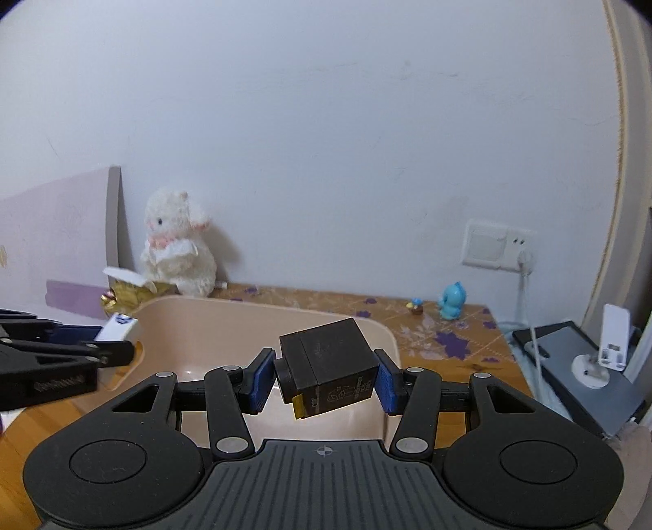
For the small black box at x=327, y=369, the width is 4.0 cm.
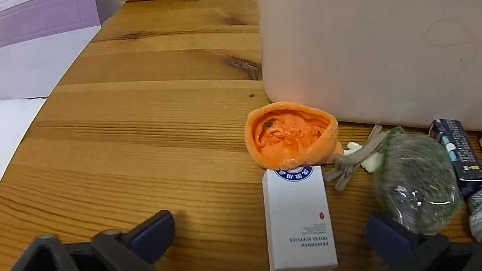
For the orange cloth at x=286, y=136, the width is 5.3 cm.
